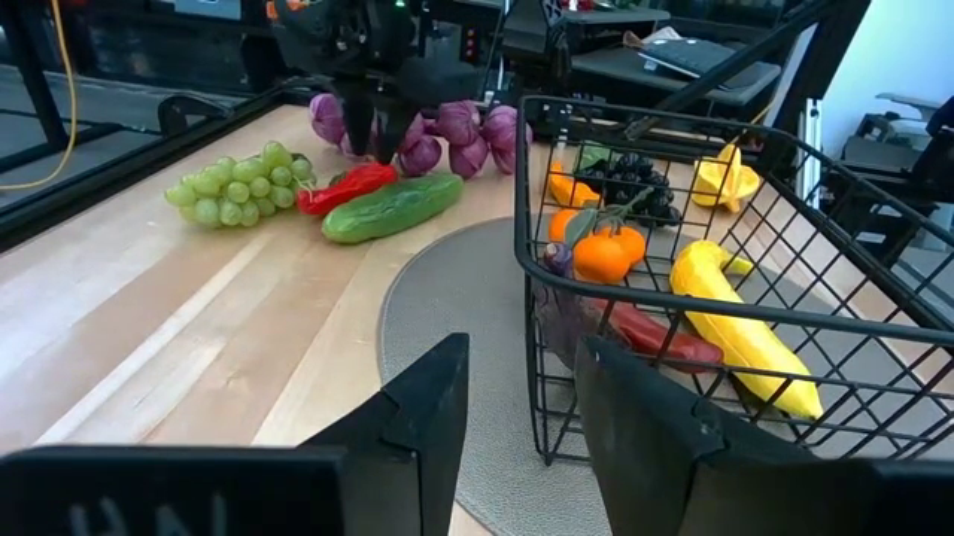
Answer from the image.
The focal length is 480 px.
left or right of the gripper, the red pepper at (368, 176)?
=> left
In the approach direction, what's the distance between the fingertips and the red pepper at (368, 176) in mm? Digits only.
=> 365
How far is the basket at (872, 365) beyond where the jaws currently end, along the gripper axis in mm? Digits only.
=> 232
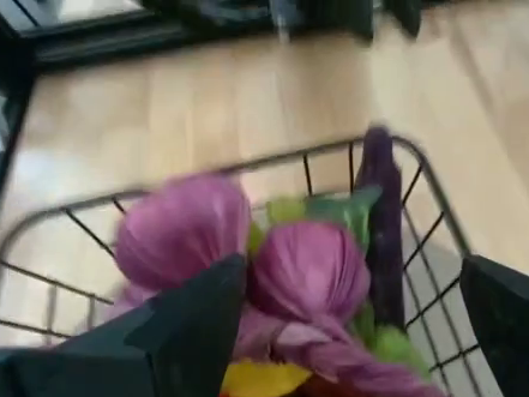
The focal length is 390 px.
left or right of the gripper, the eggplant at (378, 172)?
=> right
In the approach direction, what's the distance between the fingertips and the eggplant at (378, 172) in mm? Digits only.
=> 103
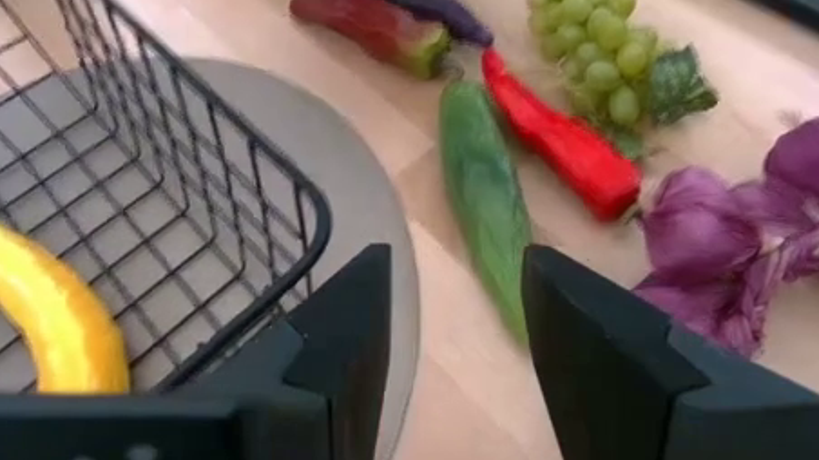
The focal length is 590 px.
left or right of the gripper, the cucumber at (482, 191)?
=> right
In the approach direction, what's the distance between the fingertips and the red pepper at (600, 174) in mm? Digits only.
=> 197
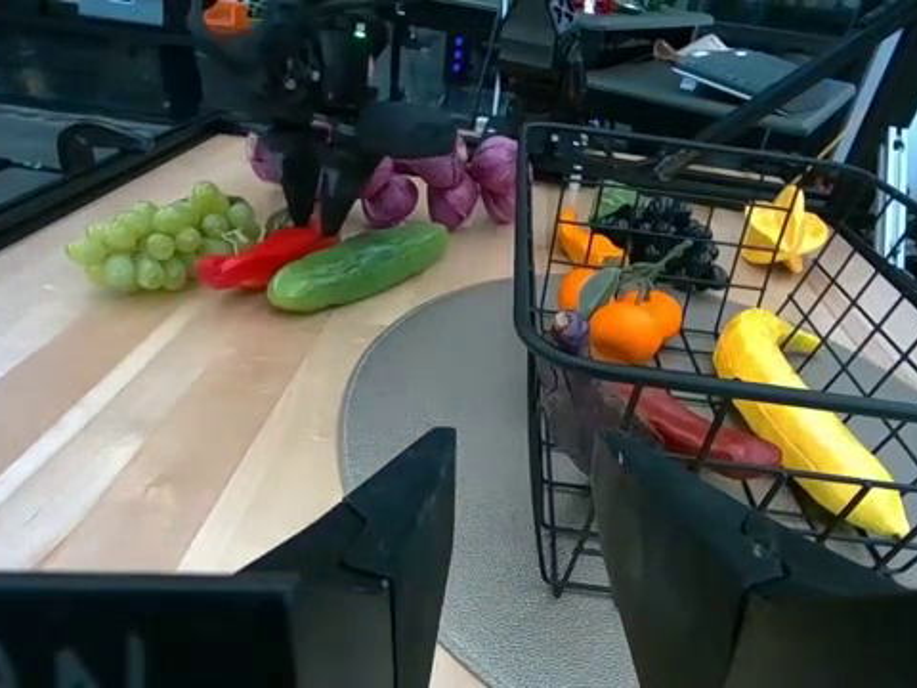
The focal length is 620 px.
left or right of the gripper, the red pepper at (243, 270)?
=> left
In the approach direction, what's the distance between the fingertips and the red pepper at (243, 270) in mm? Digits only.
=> 315
